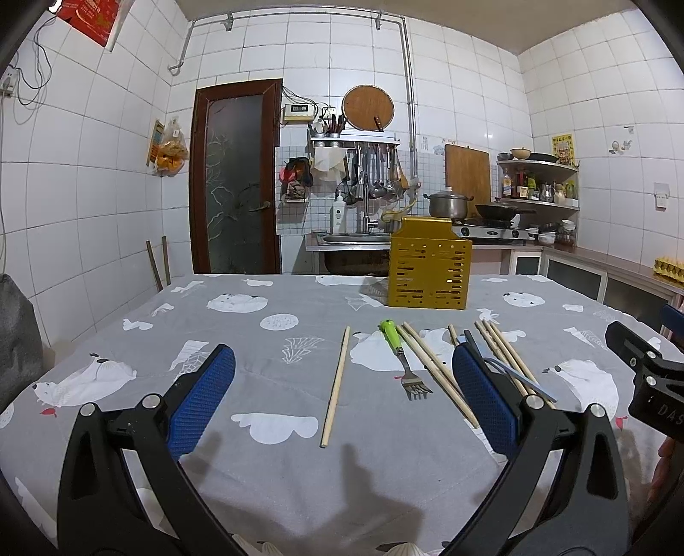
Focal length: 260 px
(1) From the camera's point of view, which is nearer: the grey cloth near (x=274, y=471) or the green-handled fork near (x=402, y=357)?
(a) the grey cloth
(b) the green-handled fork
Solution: a
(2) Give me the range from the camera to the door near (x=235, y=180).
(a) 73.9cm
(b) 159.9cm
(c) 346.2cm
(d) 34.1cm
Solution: b
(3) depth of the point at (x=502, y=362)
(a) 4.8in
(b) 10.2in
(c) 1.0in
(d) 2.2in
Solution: b
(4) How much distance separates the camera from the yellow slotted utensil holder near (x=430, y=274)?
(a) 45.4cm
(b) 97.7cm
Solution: a
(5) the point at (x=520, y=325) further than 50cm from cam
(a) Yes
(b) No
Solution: b
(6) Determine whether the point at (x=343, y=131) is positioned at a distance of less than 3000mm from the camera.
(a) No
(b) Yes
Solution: b
